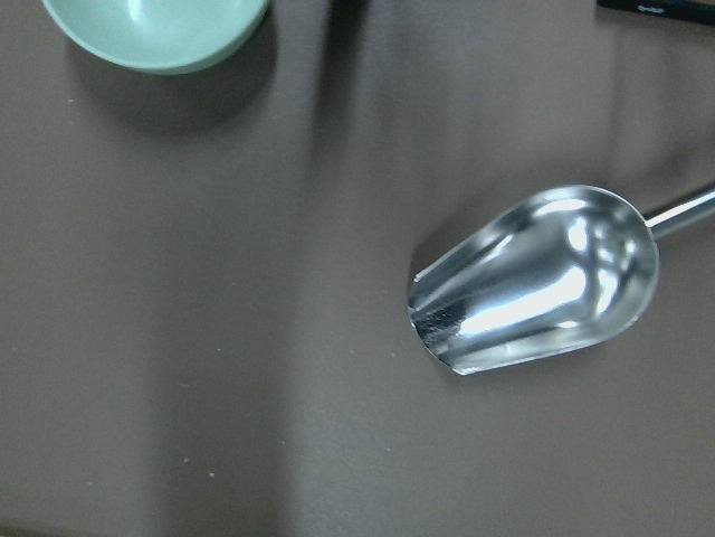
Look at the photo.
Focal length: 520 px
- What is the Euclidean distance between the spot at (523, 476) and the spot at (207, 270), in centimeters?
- It comes to 25.0 centimeters.
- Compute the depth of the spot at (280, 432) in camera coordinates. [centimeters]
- Around 33.9 centimeters.
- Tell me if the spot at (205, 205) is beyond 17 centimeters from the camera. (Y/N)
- Y.
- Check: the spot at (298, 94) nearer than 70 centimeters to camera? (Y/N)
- Y.
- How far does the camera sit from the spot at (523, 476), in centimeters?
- Approximately 34.4 centimeters.
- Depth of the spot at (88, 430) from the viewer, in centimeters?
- It's roughly 33.5 centimeters from the lens.
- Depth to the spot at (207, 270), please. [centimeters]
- That's 33.7 centimeters.
